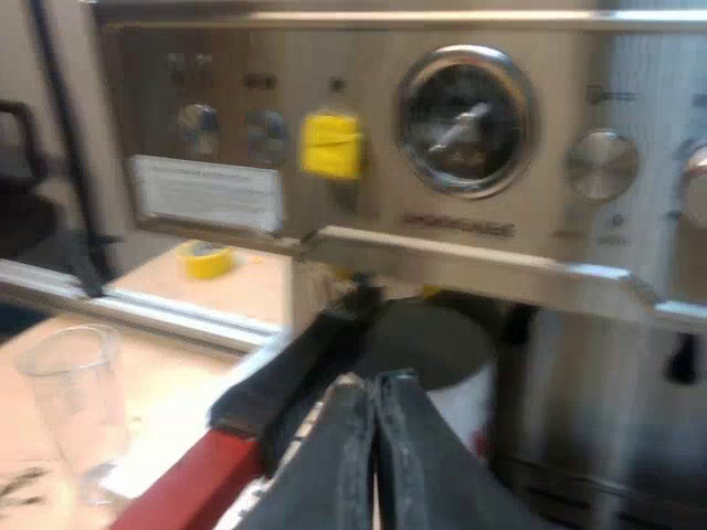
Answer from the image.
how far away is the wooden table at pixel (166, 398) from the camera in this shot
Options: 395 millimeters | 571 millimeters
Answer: 571 millimeters
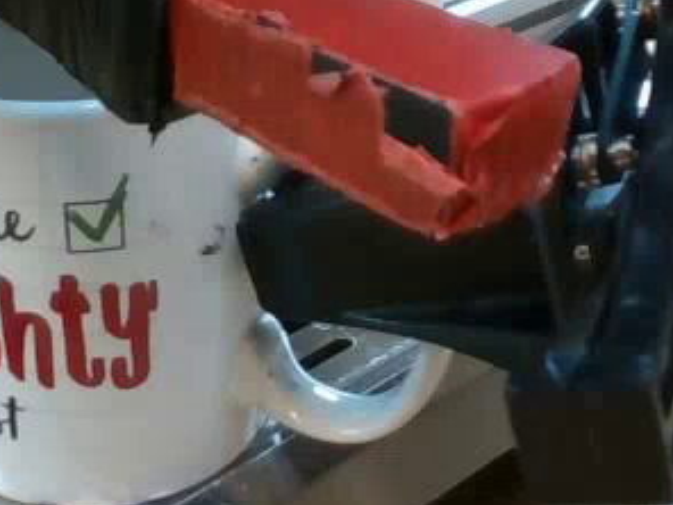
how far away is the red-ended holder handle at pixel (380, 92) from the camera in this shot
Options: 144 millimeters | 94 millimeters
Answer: 144 millimeters
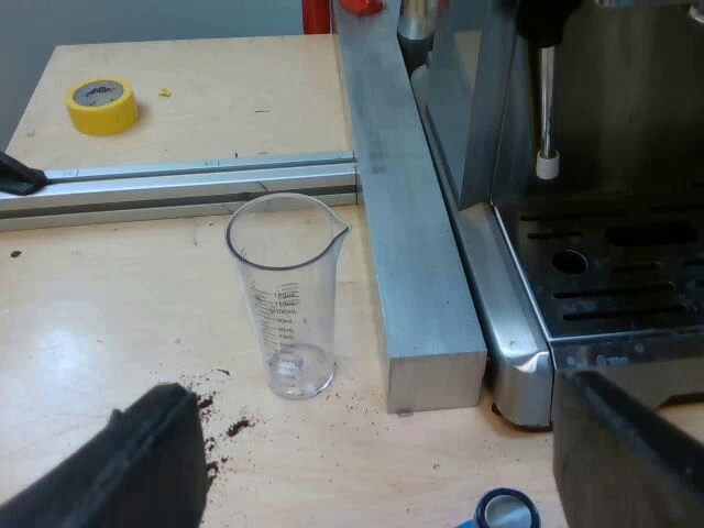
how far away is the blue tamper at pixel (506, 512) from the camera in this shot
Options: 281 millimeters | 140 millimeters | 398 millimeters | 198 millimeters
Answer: 281 millimeters
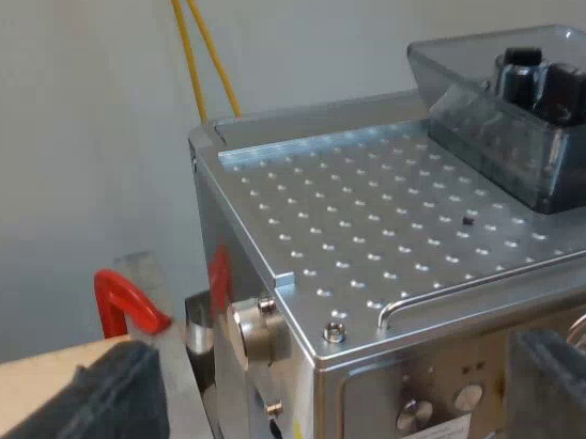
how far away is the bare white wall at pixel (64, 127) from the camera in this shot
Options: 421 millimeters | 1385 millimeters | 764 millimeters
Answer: 764 millimeters
